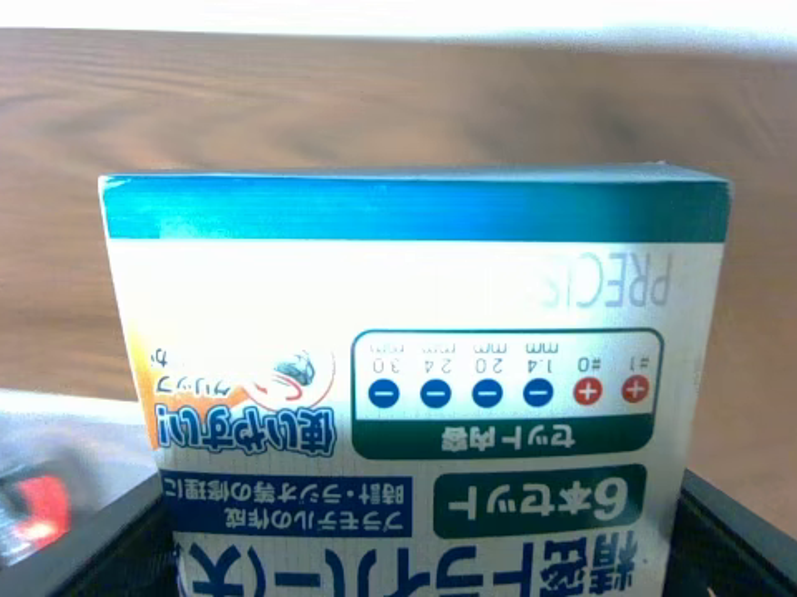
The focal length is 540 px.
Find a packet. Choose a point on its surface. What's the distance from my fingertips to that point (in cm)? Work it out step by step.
Where the fingertips would meet: pixel (410, 493), depth ~ 9.5 cm
Packet: pixel (419, 334), depth ~ 6.3 cm
Ahead = object depth - fingertip depth = 6.3 - 9.5 = -3.2 cm
Right of the fingertips ~ 0.1 cm
Down from the fingertips ~ -3.0 cm
Distance = sqrt(ahead**2 + right**2 + down**2) = sqrt((-3.2)**2 + 0.1**2 + (-3.0)**2) = 4.4 cm
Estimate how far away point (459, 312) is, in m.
0.06
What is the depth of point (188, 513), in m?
0.07
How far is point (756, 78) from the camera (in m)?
0.38
